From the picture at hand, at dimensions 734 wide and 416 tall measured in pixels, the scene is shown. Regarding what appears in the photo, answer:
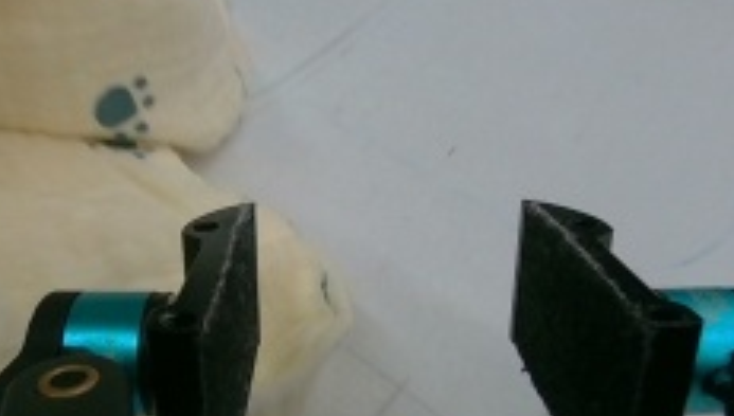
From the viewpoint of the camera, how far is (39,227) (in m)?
0.16

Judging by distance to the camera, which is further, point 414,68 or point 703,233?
point 414,68

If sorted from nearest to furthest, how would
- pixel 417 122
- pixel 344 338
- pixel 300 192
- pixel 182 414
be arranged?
1. pixel 182 414
2. pixel 344 338
3. pixel 300 192
4. pixel 417 122

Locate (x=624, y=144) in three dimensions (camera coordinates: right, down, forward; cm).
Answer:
(7.8, -1.9, 21.7)

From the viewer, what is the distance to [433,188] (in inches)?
7.87

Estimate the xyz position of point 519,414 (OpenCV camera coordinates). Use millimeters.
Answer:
(34, 47, 158)

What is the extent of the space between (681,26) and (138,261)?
208 millimetres

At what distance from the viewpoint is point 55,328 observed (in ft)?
0.25

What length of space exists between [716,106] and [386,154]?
0.11m

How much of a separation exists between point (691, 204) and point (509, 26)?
89mm

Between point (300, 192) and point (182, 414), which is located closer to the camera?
point (182, 414)

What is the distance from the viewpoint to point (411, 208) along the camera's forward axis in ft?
0.64

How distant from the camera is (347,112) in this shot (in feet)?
0.72

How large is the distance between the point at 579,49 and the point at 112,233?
0.554 ft

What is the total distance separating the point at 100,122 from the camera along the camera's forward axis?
0.594 feet

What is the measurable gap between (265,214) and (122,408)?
122 mm

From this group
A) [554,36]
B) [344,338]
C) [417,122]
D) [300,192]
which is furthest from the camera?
[554,36]

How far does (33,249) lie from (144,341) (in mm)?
97

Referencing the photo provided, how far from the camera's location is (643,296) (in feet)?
0.26

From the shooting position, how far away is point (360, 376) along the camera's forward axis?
0.16 meters

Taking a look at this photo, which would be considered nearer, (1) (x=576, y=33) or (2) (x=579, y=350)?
(2) (x=579, y=350)

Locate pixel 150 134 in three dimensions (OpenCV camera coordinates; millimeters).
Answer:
(-60, -20, 188)

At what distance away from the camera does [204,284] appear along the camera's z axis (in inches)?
3.16
